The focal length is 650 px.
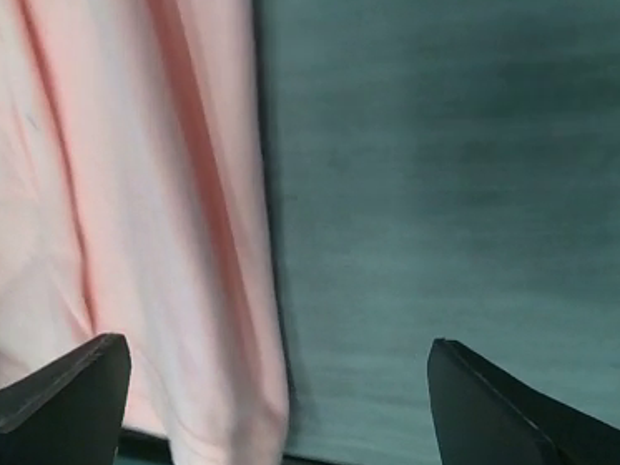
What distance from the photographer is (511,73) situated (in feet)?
0.49

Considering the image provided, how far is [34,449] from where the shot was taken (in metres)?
0.09

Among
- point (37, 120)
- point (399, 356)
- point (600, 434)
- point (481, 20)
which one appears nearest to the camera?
point (600, 434)

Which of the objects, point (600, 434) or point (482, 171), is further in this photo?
point (482, 171)

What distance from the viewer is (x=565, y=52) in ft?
0.47

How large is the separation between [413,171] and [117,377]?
3.50 inches

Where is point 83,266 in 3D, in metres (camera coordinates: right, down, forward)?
(-0.085, 0.013, 0.240)

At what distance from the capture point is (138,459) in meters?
0.28

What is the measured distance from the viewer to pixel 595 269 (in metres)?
0.16

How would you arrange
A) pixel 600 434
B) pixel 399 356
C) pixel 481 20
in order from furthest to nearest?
pixel 399 356 > pixel 481 20 > pixel 600 434

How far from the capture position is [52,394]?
10.1 cm

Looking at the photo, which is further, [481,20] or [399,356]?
[399,356]

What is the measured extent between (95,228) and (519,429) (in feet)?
0.57

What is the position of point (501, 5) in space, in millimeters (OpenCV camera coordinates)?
(42, -49, 146)

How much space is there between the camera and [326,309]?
0.20 metres

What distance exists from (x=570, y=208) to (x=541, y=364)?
4.6 cm

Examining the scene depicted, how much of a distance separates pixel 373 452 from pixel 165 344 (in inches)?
3.13

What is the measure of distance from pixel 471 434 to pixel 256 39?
112 mm

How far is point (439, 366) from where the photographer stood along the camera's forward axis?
0.14 m

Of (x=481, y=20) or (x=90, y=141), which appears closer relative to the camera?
(x=481, y=20)

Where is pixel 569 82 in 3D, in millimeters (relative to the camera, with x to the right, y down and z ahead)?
(57, -33, 146)

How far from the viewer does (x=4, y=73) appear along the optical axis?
216mm

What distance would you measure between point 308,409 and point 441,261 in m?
0.08
